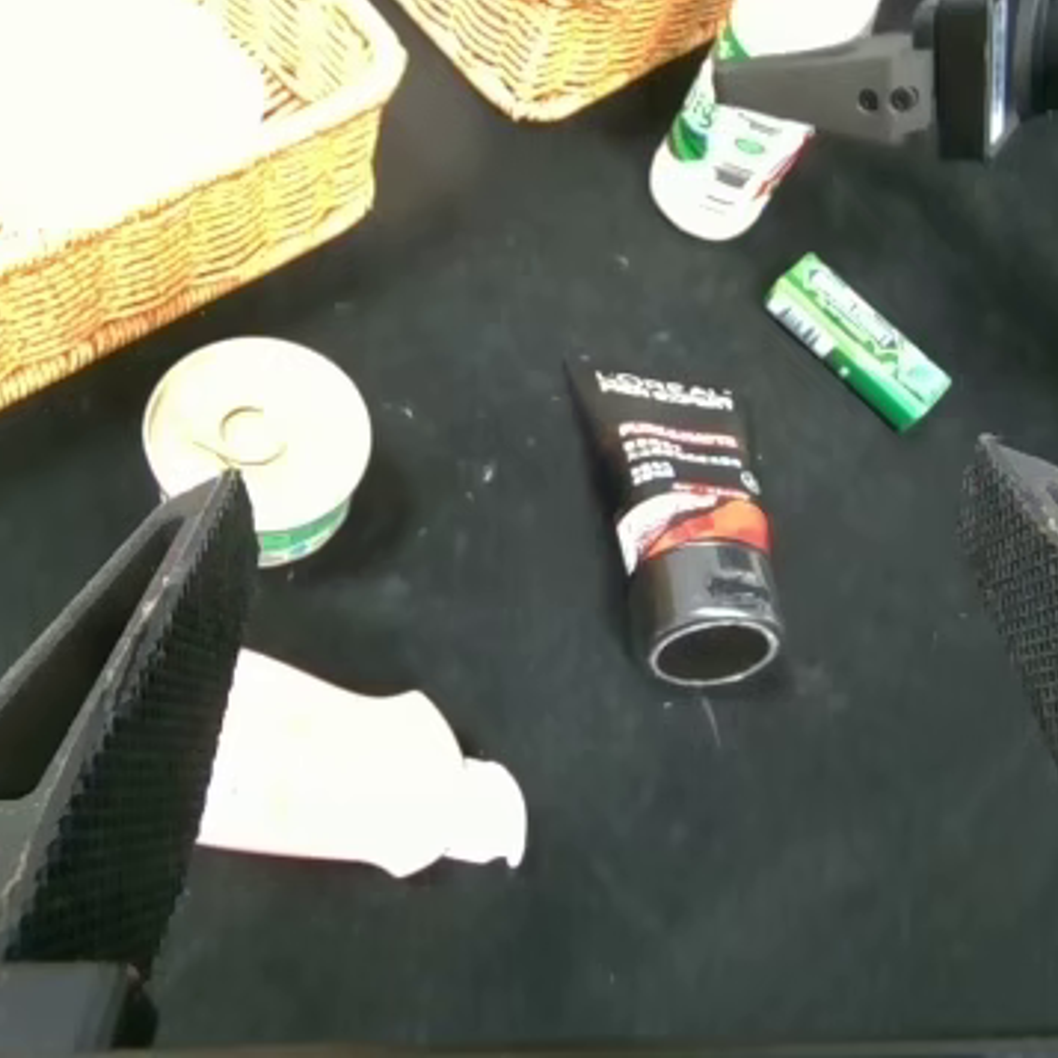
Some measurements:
[request] Picture this frame reflected across its horizontal center line. On which side of the tube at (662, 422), right or left, does the bottle at (348, 780) land?
[reply] left
[request] Drawing a vertical line through the bottle at (348, 780), how many of the tube and the bottle at (348, 780) lie strictly to its right in the picture: none or one?
[reply] one
